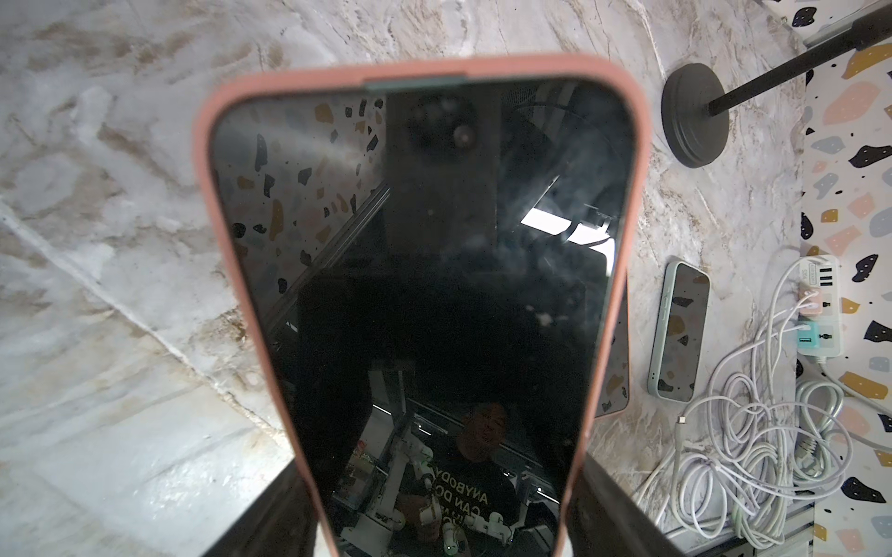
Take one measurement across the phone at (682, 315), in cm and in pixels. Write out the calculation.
Real span ~ 14.7 cm
Opposite edges: (669, 399), (690, 265)
Apparent span = sqrt((690 - 669)**2 + (399 - 265)**2) = 136 px
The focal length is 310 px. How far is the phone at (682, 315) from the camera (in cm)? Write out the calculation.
Distance = focal length * real span / apparent span = 310 * 14.7 / 136 = 33.5 cm
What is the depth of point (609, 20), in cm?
32.8
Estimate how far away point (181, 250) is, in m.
0.183
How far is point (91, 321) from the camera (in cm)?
16.7
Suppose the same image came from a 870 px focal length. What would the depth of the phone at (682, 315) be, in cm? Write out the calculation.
Distance = focal length * real span / apparent span = 870 * 14.7 / 136 = 94.0 cm
